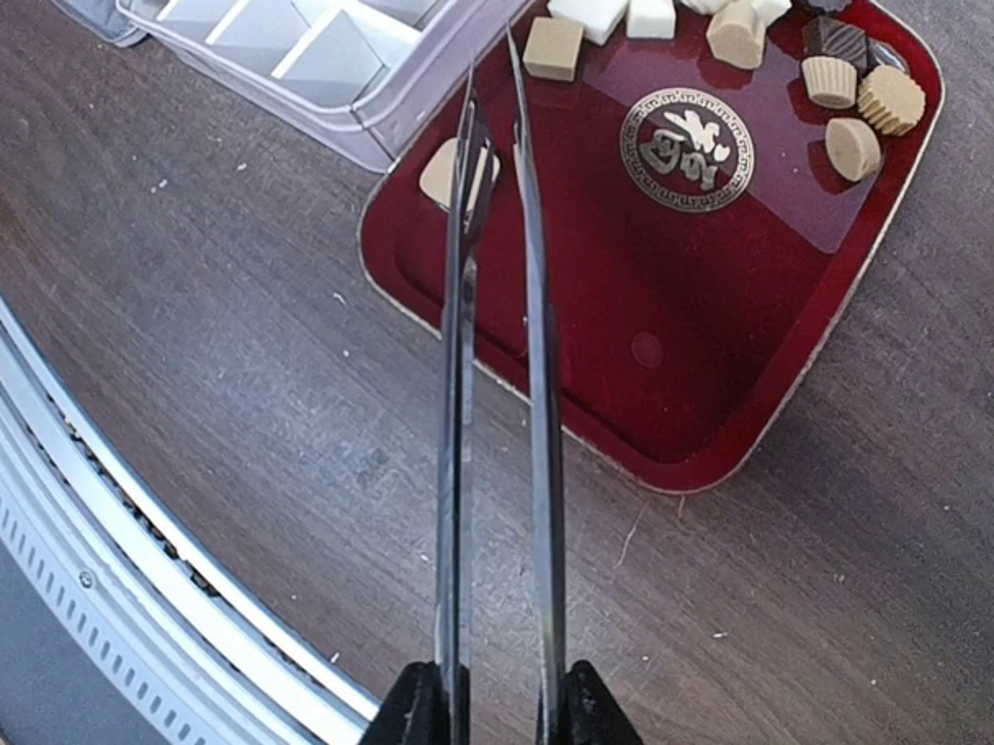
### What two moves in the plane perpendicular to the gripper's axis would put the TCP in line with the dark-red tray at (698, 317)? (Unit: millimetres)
76 millimetres right, 32 millimetres up

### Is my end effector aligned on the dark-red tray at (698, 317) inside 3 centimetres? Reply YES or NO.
NO

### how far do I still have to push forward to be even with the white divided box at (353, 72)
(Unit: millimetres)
172 millimetres

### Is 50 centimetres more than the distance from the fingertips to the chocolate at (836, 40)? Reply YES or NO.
YES

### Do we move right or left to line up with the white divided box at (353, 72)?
left

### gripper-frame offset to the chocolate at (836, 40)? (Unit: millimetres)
144 millimetres right, 153 millimetres up, 153 millimetres forward

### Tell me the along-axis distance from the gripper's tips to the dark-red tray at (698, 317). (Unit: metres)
0.130 metres

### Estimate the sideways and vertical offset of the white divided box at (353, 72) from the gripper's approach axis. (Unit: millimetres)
59 millimetres left, 126 millimetres up

